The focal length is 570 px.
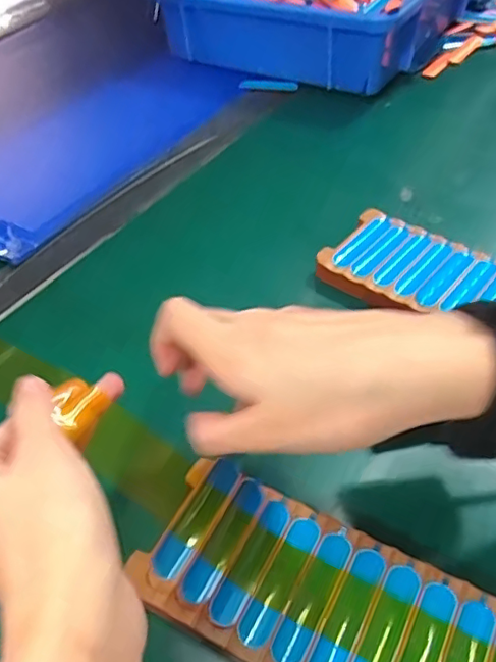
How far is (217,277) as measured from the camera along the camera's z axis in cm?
43.2

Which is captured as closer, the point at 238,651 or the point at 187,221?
the point at 238,651

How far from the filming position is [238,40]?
61.9cm

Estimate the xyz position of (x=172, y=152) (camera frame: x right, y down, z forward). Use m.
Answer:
(-0.070, -0.160, 0.527)

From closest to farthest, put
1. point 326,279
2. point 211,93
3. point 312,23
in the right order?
point 326,279, point 312,23, point 211,93

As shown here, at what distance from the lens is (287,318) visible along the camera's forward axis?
0.732ft

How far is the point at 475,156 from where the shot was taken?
0.510 m

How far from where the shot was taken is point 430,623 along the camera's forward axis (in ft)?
0.773

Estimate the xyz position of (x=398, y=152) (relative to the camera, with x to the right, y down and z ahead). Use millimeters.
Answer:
(130, -154, 516)

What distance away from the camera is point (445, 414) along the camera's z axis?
194mm

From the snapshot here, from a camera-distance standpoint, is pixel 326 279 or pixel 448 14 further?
pixel 448 14

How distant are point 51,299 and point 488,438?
317 mm

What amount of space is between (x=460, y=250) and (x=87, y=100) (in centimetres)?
43.1

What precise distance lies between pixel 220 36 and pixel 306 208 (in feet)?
0.895

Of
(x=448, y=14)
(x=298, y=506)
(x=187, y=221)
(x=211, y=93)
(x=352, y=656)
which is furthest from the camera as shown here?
(x=448, y=14)

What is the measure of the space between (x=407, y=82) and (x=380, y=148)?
0.131m

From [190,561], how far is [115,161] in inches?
15.90

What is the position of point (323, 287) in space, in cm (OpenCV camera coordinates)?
(5.1, -2.9, 40.2)

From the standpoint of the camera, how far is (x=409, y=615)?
23.7 cm

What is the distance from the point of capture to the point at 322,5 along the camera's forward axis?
0.550 m

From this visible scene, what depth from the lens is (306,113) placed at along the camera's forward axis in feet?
1.909

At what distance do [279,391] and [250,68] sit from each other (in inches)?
20.77

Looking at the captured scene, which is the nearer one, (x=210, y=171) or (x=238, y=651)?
(x=238, y=651)
